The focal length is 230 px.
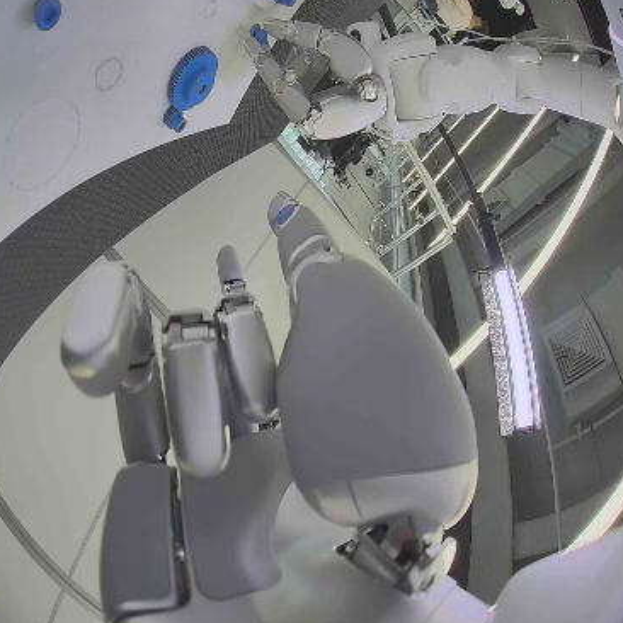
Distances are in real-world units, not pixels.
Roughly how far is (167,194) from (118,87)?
232 millimetres

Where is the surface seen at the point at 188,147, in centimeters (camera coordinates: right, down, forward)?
(-18.2, -19.3, 27.3)

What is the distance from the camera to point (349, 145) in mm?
1558

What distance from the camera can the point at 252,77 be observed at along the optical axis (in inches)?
10.74

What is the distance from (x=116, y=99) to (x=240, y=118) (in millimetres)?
287

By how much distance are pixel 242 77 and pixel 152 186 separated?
0.183 metres

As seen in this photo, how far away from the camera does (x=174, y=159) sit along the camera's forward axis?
0.866ft

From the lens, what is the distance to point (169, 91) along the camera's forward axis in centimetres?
15.6

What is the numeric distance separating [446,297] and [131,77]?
2895mm

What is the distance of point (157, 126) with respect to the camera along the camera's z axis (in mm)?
182

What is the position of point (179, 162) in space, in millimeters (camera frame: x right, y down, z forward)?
(-200, -180, 282)

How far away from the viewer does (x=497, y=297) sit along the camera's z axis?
1.670ft

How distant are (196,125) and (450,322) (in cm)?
265.0

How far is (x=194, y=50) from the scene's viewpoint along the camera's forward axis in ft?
0.467

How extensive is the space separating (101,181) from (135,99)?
0.082 m

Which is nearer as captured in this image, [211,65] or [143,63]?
[143,63]

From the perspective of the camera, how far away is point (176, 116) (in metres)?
0.181

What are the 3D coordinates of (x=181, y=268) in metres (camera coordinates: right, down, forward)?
(-0.609, -0.157, 0.958)

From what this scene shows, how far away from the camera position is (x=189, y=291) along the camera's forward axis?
97.8 cm
